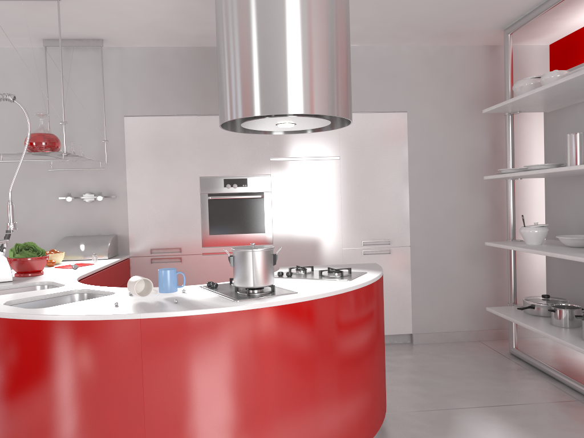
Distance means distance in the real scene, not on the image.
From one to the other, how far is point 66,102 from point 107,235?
1.14 metres

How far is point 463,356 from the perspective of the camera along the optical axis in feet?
13.3

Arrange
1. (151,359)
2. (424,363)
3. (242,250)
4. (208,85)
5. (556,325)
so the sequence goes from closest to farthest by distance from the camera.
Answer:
(151,359), (242,250), (556,325), (424,363), (208,85)

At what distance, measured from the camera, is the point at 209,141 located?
425 centimetres

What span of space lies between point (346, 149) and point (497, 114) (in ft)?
4.54

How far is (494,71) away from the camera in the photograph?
4.44m

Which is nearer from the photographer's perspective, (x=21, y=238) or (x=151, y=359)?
(x=151, y=359)

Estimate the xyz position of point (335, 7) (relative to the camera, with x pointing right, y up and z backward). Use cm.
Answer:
(19, 93, -223)

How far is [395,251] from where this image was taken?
4.41m

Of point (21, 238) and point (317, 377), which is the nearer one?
point (317, 377)

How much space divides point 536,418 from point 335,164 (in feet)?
7.86

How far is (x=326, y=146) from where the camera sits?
14.2 ft

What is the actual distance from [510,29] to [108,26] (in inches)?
119

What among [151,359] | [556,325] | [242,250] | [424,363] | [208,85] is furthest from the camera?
[208,85]

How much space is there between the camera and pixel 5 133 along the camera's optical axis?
4.11 m

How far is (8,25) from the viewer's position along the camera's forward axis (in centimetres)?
361

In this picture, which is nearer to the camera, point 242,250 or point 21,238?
point 242,250

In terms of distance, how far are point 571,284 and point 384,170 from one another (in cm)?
169

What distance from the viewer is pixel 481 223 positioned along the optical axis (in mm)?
4469

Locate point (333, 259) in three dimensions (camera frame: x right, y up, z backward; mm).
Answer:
(357, -347, -4367)

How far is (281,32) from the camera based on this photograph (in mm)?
2136

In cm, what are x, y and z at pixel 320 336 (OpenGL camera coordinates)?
(12, -50, -217)

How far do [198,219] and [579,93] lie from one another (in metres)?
2.94
